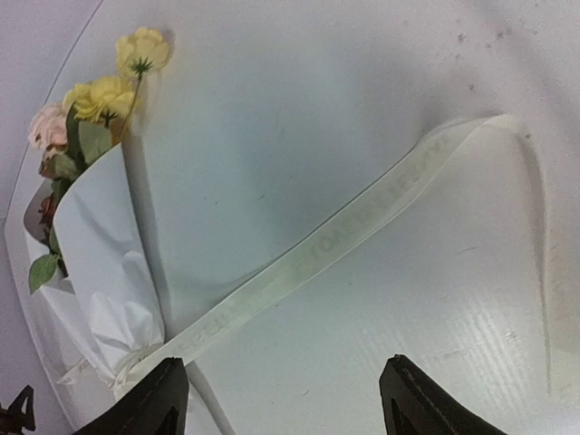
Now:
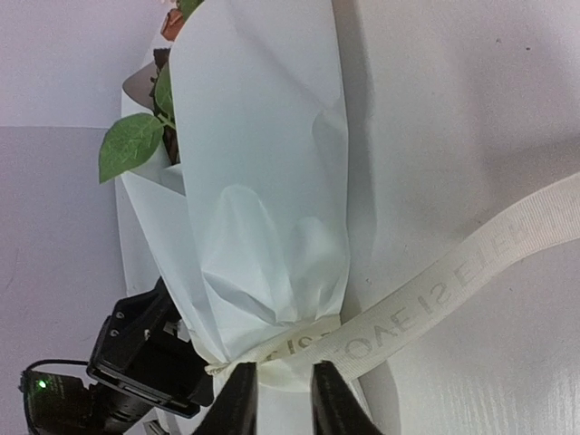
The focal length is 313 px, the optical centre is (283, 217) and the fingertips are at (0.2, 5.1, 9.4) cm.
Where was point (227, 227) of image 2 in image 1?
[97, 311]
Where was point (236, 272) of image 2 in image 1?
[106, 331]
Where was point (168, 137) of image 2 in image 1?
[60, 263]
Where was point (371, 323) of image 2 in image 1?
[176, 345]
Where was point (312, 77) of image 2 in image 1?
[119, 236]
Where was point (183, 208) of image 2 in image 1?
[76, 301]
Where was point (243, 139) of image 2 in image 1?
[95, 271]
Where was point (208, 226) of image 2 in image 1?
[89, 311]
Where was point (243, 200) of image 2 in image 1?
[101, 299]
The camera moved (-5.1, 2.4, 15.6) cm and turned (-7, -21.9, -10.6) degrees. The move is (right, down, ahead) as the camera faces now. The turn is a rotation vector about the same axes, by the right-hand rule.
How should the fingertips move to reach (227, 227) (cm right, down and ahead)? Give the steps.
In image 1: (97, 311)
Lens distortion: too large to triangulate
Estimated depth ≈ 12.5 cm
Right of the camera = (x - centre x) * depth / focal length = (227 - 283) * 12.5 / 313 = -2.2 cm
Down from the camera = (y - centre y) * depth / focal length = (227 - 217) * 12.5 / 313 = 0.4 cm
From the fingertips = (right, down, depth) - fingertips = (-2.2, 0.4, 12.5) - (0.2, 5.1, 9.4) = (-2.4, -4.7, 3.1) cm
Would closing now pinch that exact spot? no
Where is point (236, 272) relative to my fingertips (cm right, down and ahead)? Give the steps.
In image 1: (106, 331)
Lens distortion: too large to triangulate
Estimated depth ≈ 12.8 cm
Right of the camera = (x - centre x) * depth / focal length = (236 - 283) * 12.8 / 313 = -1.9 cm
Down from the camera = (y - centre y) * depth / focal length = (272 - 217) * 12.8 / 313 = 2.2 cm
From the fingertips = (right, down, depth) - fingertips = (-1.9, 2.2, 12.8) - (0.2, 5.1, 9.4) = (-2.1, -2.9, 3.4) cm
Would closing now pinch that exact spot? no
